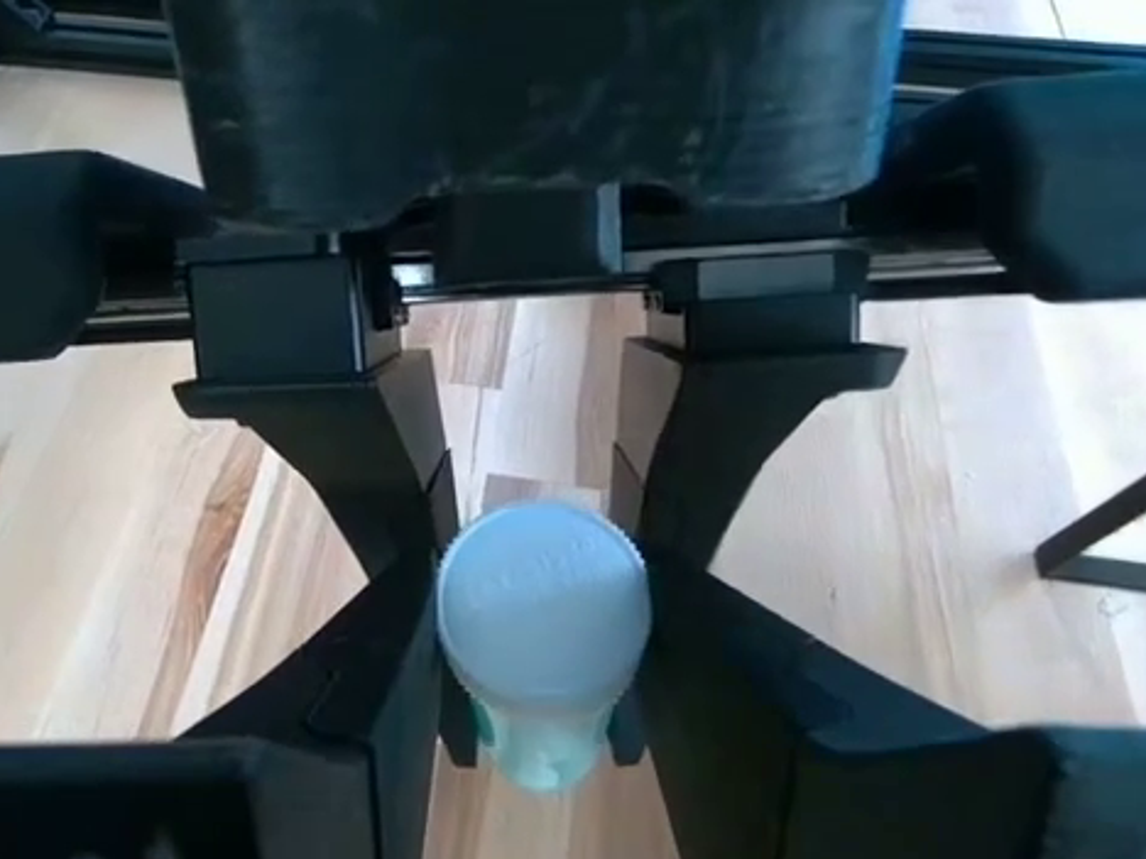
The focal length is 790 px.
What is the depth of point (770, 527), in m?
0.291
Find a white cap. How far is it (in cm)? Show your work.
Location: (542, 583)
Edges: (543, 502), (543, 708)
Apparent size = 708 - 502 = 206 px
True size: about 2.5 cm
Distance = focal length * true size / apparent size = 790 * 2.5 / 206 = 9.6 cm
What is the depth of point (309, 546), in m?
0.289
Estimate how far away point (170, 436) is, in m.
0.314
